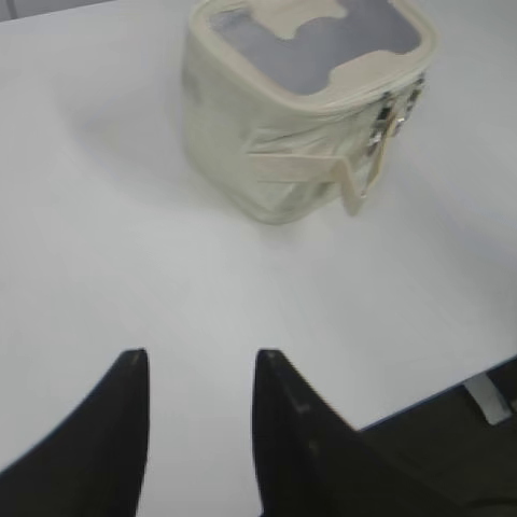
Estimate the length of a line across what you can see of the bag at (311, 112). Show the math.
Real size ≈ 17.8 cm
Opposite edges: (184, 112), (409, 112)
Size in the image = 409 - 184 = 225 px
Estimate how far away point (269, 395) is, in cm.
9.8
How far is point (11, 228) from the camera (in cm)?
44.7
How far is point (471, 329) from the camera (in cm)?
41.6
